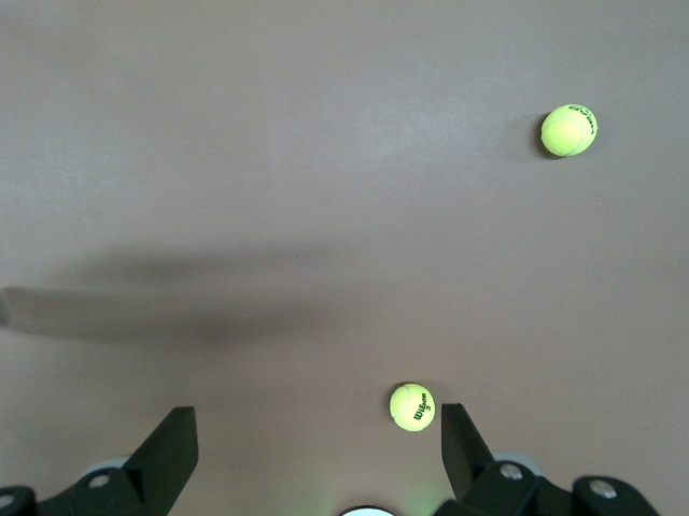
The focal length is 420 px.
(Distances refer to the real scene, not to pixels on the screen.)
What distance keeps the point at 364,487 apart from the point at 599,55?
755 millimetres

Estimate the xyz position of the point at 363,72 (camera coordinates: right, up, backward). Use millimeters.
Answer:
(22, 261, -577)

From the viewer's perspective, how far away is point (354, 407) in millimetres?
677

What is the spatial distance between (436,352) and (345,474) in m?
0.27

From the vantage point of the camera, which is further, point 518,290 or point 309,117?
point 518,290

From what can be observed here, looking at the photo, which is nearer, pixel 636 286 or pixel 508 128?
pixel 508 128

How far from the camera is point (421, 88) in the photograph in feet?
1.90

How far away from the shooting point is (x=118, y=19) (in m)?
0.57

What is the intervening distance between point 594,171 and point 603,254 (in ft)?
0.41

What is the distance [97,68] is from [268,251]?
1.149ft

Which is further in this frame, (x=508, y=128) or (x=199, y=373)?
(x=199, y=373)

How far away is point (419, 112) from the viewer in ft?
1.92

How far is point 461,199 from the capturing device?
0.61 meters

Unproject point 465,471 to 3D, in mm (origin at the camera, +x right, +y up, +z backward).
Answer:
(35, -63, -123)

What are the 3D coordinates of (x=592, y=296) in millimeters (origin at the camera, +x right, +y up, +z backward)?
(376, -56, -634)

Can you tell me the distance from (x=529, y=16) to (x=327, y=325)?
20.52 inches

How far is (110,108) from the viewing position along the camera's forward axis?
591 millimetres

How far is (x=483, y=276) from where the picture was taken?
0.63m

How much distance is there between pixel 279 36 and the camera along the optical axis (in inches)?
22.41

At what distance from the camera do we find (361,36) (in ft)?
1.86

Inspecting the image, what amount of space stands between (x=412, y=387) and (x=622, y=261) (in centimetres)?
36.9
